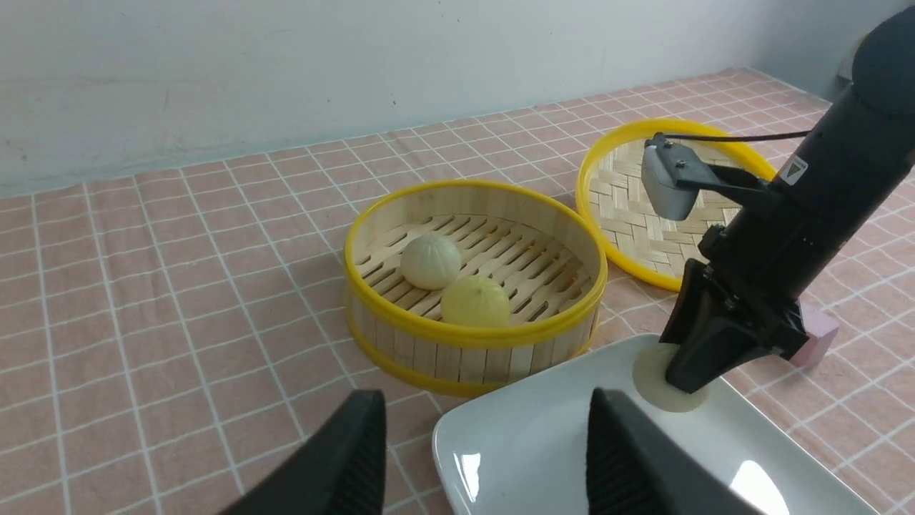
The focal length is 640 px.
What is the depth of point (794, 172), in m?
0.39
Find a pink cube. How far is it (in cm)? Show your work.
Location: (820, 326)
Edge pixels: (810, 365), (820, 311)
Apparent size = sqrt((820 - 810)^2 + (365 - 311)^2) = 55 px
Real size ≈ 4.6 cm
Depth = focal length * real size / apparent size = 640 * 4.6 / 55 = 53.5 cm
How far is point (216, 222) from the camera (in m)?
0.66
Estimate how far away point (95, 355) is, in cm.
50.0
